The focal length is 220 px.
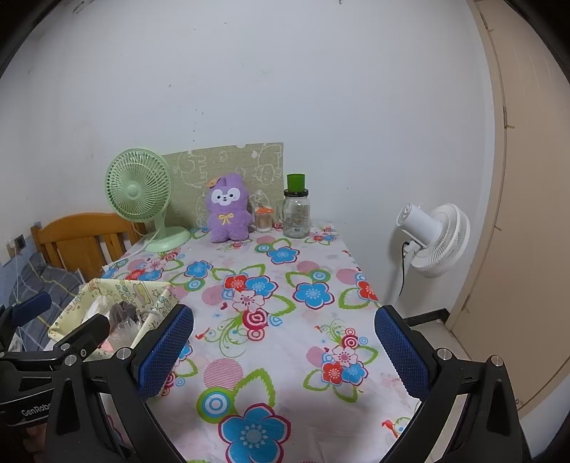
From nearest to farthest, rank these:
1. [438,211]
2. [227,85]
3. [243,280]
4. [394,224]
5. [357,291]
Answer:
1. [357,291]
2. [243,280]
3. [227,85]
4. [438,211]
5. [394,224]

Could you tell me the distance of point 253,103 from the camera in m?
0.601

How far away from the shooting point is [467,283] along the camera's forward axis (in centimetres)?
92.0

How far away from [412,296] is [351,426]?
1048 mm

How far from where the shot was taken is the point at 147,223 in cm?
75.3

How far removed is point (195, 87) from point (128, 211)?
457 mm

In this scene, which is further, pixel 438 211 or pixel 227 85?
pixel 438 211

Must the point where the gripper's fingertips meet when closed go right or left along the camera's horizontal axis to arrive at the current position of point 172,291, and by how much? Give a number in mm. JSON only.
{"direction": "left", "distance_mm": 168}

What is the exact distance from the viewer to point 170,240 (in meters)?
0.634

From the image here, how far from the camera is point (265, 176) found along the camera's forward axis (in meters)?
0.715

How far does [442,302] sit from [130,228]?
5.539 ft

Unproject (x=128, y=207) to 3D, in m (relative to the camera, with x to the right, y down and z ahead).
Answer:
(-0.431, -0.101, 0.494)

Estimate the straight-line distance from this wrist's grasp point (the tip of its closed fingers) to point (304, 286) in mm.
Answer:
323

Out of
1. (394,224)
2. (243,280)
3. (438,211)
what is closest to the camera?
(243,280)

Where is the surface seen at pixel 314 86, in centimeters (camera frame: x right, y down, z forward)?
(10.2, -51.8, 58.1)

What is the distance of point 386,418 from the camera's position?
0.183 metres

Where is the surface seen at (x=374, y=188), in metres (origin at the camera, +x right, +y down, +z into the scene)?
(0.340, -0.204, 0.746)

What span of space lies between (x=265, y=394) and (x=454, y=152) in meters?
1.065

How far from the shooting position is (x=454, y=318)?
998 millimetres

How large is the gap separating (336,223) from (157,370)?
30.81 inches

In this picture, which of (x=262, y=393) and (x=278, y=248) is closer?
(x=262, y=393)

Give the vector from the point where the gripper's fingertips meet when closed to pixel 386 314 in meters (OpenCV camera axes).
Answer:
(0.050, -0.002, -0.033)

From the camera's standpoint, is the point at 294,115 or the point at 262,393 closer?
the point at 262,393

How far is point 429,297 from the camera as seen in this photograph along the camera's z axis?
3.407 feet

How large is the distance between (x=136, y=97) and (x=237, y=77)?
38.6cm

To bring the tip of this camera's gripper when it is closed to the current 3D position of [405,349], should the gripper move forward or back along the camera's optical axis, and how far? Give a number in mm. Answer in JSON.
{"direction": "back", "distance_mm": 56}

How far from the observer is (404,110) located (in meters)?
0.611
